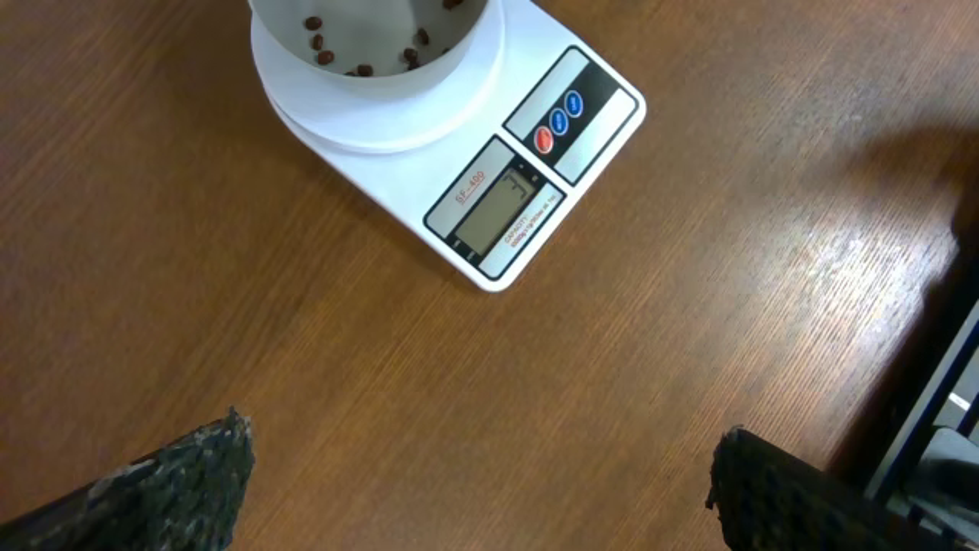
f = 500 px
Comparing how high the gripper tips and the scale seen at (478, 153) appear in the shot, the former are lower.
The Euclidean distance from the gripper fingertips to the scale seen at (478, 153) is 22 centimeters.
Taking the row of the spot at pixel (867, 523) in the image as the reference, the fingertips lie above it.
